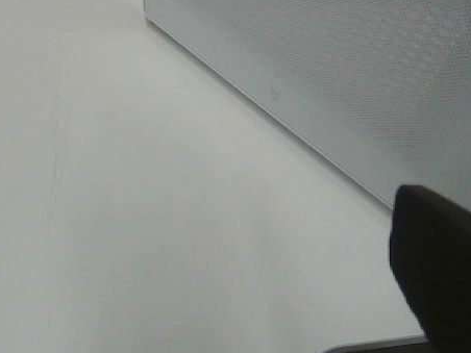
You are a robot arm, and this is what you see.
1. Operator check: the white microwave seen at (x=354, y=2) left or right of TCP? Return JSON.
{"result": "right"}
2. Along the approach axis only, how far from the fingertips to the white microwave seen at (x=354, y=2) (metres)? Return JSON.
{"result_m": 0.226}
